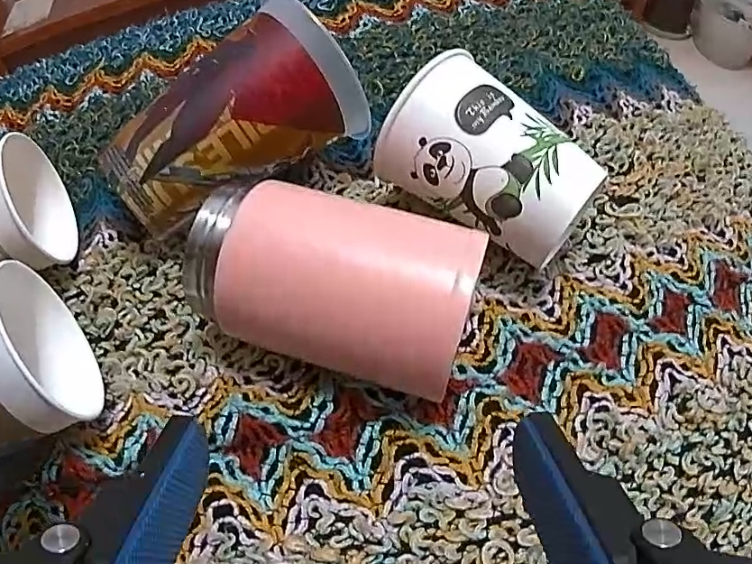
Does a tool sliding straight from the pink tumbler at column 346, row 286 to the panda cup at column 462, row 143 move toward the image's left edge?
=> no
If the picture were mirrored horizontally, on which side of the panda cup at column 462, row 143 would the pink tumbler at column 346, row 286 show up, left or right?
=> right
